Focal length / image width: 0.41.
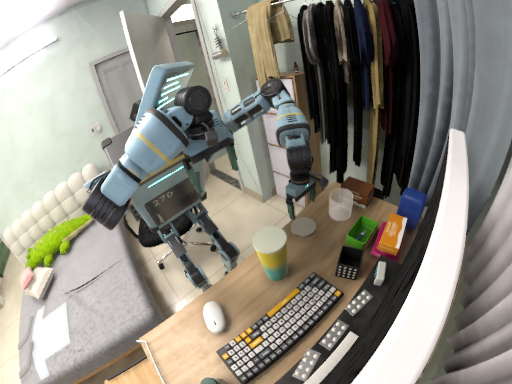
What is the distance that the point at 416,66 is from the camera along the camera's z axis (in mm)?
503

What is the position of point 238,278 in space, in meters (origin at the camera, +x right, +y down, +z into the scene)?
(-0.059, 0.293, 0.674)

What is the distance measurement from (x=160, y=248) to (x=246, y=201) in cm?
101.2

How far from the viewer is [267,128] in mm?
1728

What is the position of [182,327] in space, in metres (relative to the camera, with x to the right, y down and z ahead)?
(-0.233, 0.429, 0.547)

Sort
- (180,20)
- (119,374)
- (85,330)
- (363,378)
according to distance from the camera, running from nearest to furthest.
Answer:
(363,378), (119,374), (85,330), (180,20)

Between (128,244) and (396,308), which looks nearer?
(396,308)

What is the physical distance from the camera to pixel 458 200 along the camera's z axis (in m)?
0.13

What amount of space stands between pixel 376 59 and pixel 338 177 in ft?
2.35

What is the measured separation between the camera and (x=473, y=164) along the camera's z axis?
0.29 meters

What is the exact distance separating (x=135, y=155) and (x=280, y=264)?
0.46 meters

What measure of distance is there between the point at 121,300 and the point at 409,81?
1.90m

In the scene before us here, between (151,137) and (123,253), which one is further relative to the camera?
(123,253)

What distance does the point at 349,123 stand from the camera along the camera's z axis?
139.4 cm

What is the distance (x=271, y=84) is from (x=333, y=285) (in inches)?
28.69

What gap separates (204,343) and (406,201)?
804mm

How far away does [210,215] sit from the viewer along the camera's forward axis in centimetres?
215.1

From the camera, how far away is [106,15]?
1421 mm

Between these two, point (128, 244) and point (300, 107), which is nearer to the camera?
point (300, 107)

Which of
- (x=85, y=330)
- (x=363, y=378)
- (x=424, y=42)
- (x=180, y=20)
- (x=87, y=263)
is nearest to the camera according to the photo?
(x=363, y=378)

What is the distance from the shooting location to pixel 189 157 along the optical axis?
0.47m

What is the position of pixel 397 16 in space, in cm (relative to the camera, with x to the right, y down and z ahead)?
(52.2, -64.7, 45.9)

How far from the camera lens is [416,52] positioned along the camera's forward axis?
48.5 centimetres
